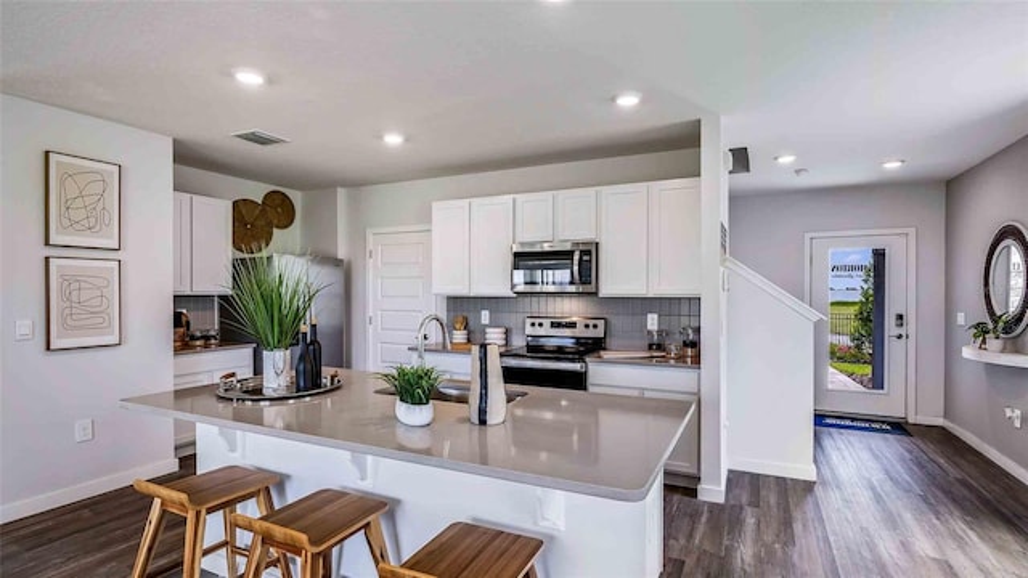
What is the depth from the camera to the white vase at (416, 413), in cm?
187.0
